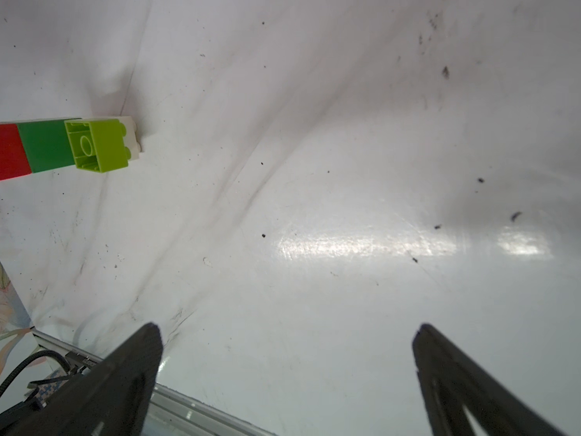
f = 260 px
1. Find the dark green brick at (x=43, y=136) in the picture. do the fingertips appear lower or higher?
lower
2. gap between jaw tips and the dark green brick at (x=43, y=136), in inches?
8.0 in
